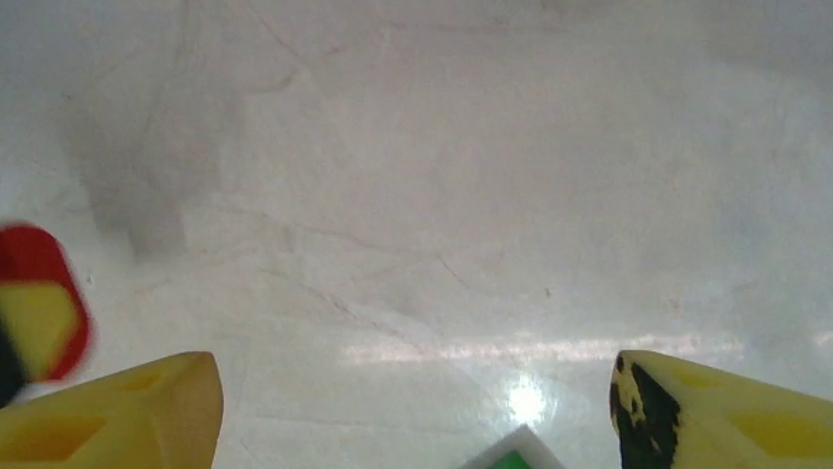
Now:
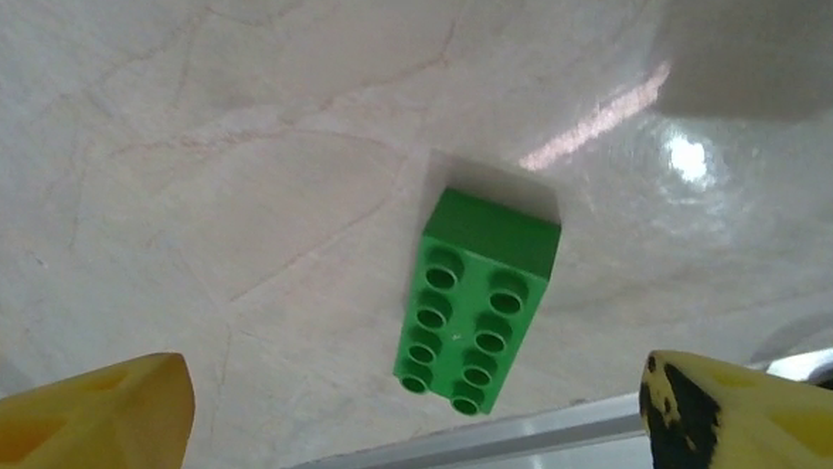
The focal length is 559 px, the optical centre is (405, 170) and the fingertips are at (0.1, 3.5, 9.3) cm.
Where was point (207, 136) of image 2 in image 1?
[361, 313]
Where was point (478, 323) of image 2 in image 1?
out of view
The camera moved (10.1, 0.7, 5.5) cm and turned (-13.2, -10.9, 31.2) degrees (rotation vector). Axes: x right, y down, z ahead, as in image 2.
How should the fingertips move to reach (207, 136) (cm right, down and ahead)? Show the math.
Match in image 1: (361, 313)
Lens distortion: small
With the camera's turn undone = (361, 313) rotated by (13.2, 10.9, -31.2) degrees = (508, 162)
Parallax in x = 508 - 207 = 301 px
Pixels from centre = 508 - 405 = 103 px
Depth = (focal length * move right - pixels from centre * move ahead) / parallax = (559 * 10.1 - 103 * 5.5) / 301 = (5645.9 - 566.5) / 301 = 5079.4 / 301 = 16.9 cm
Right of the camera = (x - centre x) * depth / focal length = (207 - 405) * 16.9 / 559 = -6.0 cm
Down from the camera = (y - centre y) * depth / focal length = (136 - 170) * 16.9 / 559 = -1.0 cm
From the fingertips = (right, down, depth) - fingertips = (-6.0, -1.0, 16.9) - (0.1, 3.5, 9.3) = (-6.1, -4.5, 7.6) cm
Would the fingertips close on that exact spot? no
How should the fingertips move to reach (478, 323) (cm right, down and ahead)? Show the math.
Match in image 1: out of view, so can't triangulate
Estimated depth ≈ 14.1 cm
Right of the camera = (x - centre x) * depth / focal length = (478 - 405) * 14.1 / 559 = 1.8 cm
Down from the camera = (y - centre y) * depth / focal length = (323 - 170) * 14.1 / 559 = 3.9 cm
From the fingertips = (right, down, depth) - fingertips = (1.8, 3.9, 14.1) - (0.1, 3.5, 9.3) = (1.7, 0.4, 4.8) cm
Would the fingertips close on that exact spot? no
